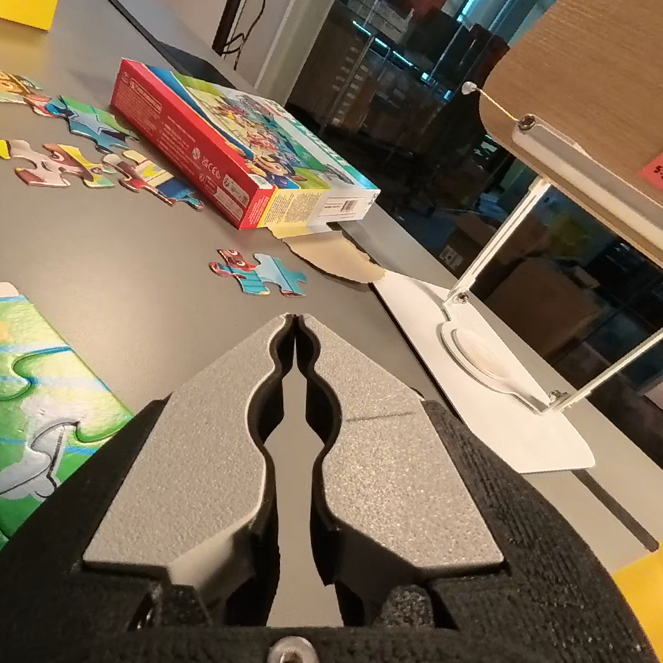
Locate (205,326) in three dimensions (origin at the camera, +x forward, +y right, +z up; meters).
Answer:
(0.246, -0.072, 0.002)

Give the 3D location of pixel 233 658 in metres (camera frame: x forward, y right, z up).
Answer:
(0.048, -0.011, -0.038)

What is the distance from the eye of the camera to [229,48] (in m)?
3.342

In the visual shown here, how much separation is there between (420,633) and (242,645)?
21mm

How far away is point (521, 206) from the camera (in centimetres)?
39.8

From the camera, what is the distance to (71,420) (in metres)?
0.162

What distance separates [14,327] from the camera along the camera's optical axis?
177 millimetres

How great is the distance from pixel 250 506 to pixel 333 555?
0.016 metres

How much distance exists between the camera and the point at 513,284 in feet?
9.075

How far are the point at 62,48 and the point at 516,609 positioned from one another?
56.3 centimetres

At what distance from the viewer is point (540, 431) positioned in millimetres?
379

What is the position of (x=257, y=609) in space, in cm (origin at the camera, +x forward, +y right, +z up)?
(15.0, -2.7, -10.0)

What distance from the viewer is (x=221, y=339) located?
24.5cm

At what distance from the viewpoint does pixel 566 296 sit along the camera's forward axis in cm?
263.0

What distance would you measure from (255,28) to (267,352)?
3.846m

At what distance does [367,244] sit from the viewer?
0.490 m
